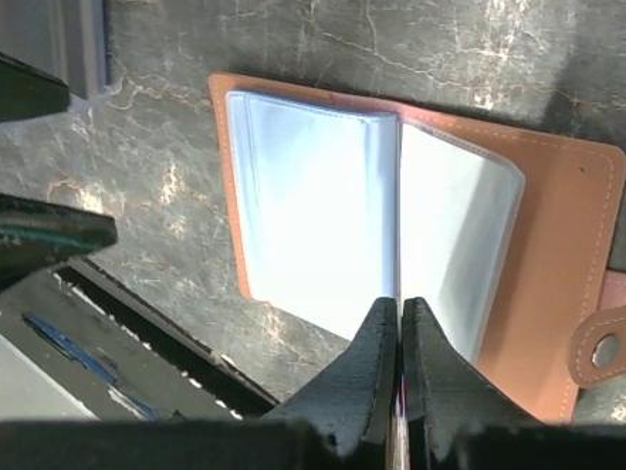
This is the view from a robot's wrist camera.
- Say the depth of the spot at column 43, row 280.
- approximately 17.4 in
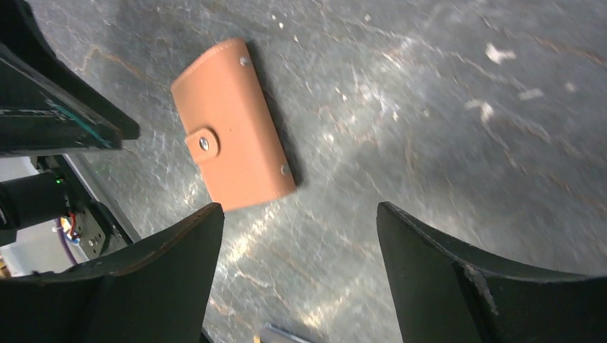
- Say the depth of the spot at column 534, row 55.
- approximately 5.1 in
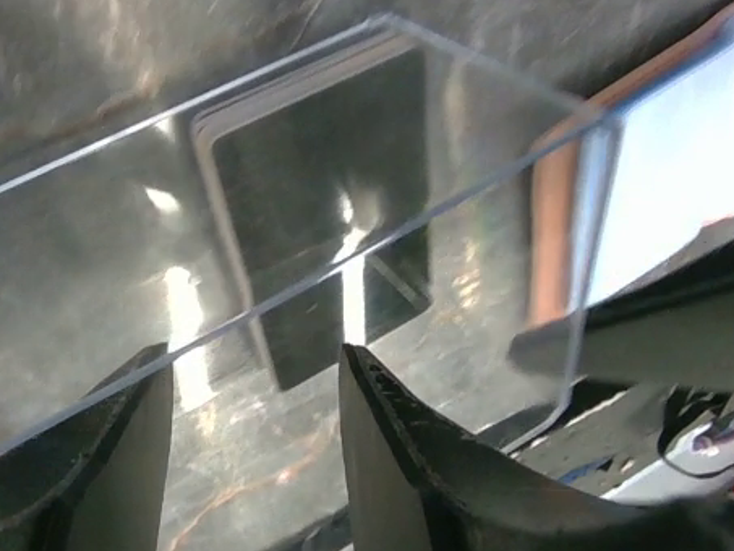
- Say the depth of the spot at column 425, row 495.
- approximately 3.0 in
